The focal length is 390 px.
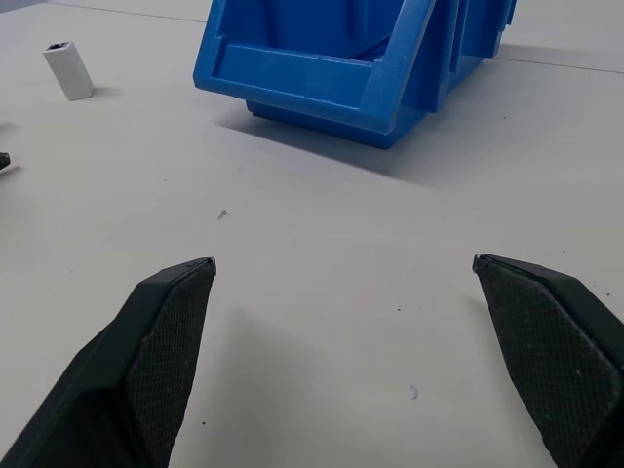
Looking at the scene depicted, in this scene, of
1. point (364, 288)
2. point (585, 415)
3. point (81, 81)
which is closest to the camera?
point (585, 415)

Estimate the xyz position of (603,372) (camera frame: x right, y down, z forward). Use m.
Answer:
(0.046, 0.021, 0.059)

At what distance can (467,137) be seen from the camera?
0.617 feet

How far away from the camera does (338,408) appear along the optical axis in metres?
0.101

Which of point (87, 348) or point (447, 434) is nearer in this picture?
point (87, 348)

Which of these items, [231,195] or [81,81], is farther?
[81,81]

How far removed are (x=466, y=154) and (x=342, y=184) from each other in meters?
0.061

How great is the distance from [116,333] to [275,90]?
0.146 meters

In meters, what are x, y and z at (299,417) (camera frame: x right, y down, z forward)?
(-0.002, 0.047, 0.099)

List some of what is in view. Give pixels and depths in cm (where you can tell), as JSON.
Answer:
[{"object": "bin", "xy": [342, 58]}, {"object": "coupler", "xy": [69, 71], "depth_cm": 26.0}]

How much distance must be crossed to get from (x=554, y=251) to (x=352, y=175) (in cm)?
8.5

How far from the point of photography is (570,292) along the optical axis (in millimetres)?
72

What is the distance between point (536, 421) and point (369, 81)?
0.422 ft

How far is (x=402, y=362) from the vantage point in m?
0.108

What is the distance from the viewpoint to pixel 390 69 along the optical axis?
0.493 feet

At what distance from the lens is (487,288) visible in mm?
96

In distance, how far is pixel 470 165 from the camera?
6.78 inches

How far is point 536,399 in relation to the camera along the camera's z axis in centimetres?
7.5
